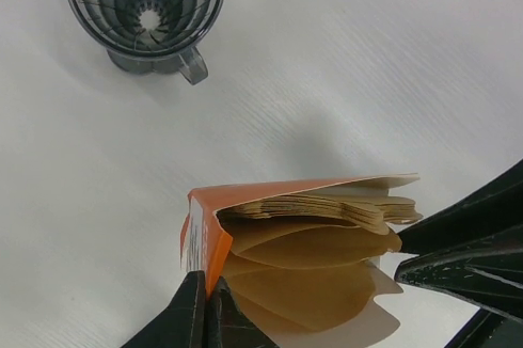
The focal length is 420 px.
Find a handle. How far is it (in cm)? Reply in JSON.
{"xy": [193, 67], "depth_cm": 29.2}
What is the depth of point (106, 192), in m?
0.364
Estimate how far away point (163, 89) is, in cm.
35.7
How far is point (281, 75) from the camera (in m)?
0.364
